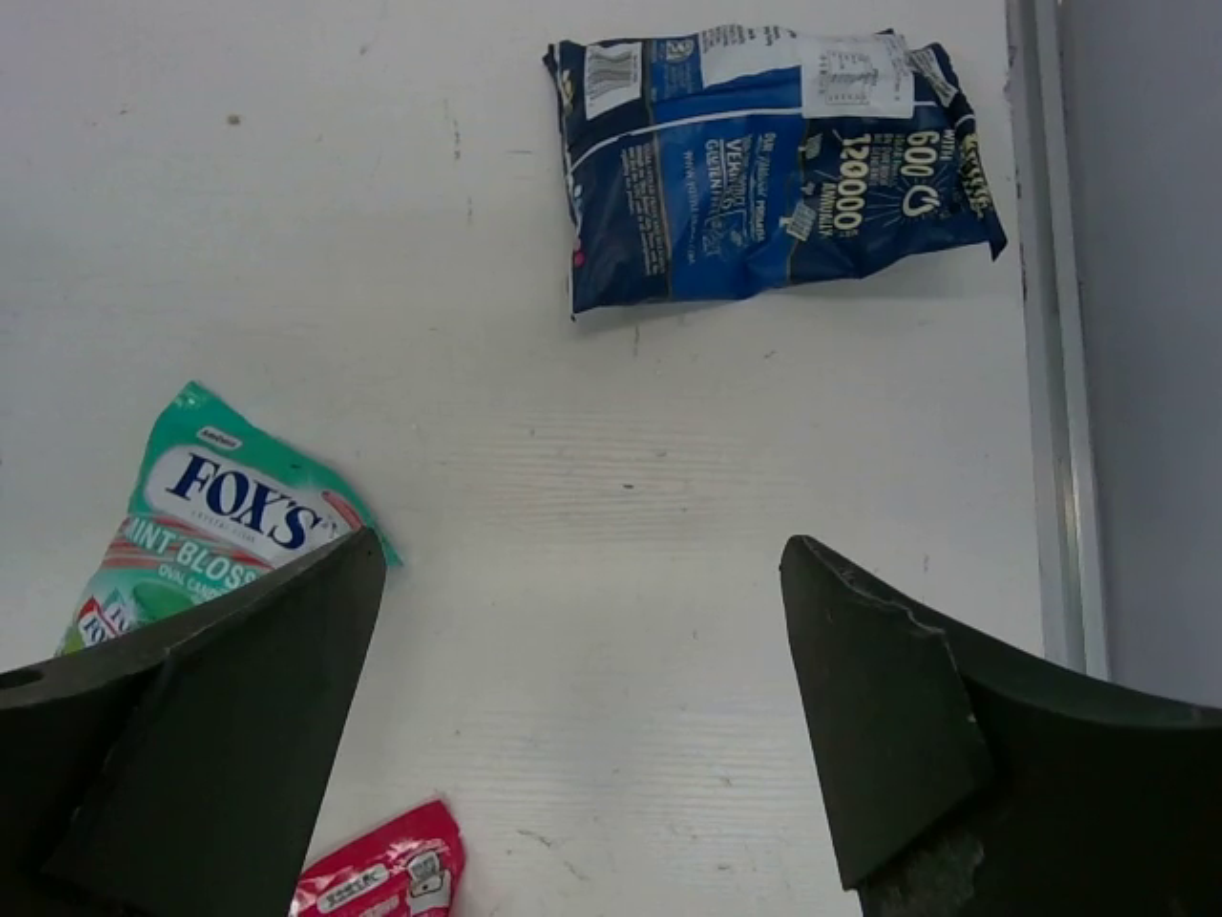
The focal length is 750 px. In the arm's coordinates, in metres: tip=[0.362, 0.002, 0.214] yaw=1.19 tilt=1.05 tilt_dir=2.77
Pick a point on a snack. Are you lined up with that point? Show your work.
Snack: pixel (401, 870)
Where the gripper would land if lowered straight down: (601, 575)
Gap right in the picture ≈ -0.086 m
Gap up in the picture ≈ -0.129 m
Picture right, in the arm's axes = (cos(yaw), sin(yaw)) = (cos(1.19), sin(1.19)) = (0.372, 0.928)
Picture up, in the arm's axes = (-sin(yaw), cos(yaw)) = (-0.928, 0.372)
Move = gap right × picture right + gap up × picture up = -0.086 × (0.372, 0.928) + (-0.129) × (-0.928, 0.372) = (0.088, -0.128) m
Goal = tip + move = (0.362, 0.002) + (0.088, -0.128) = (0.450, -0.126) m
Distance to move = √(0.088² + (-0.128)²) = 0.155 m
Lined up (within 0.02 m)? 0.155 ≥ 0.02, so no
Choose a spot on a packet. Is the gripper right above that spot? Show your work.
Packet: pixel (745, 161)
Where the gripper would land if lowered straight down: (601, 575)
Gap right in the picture ≈ 0.061 m
Gap up in the picture ≈ 0.174 m
Picture right, in the arm's axes = (cos(yaw), sin(yaw)) = (cos(1.19), sin(1.19)) = (0.372, 0.928)
Picture up, in the arm's axes = (-sin(yaw), cos(yaw)) = (-0.928, 0.372)
Move = gap right × picture right + gap up × picture up = 0.061 × (0.372, 0.928) + 0.174 × (-0.928, 0.372) = (-0.139, 0.121) m
Goal = tip + move = (0.362, 0.002) + (-0.139, 0.121) = (0.223, 0.123) m
Distance to move = √((-0.139)² + 0.121²) = 0.184 m
Lined up (within 0.02 m)? 0.184 ≥ 0.02, so no
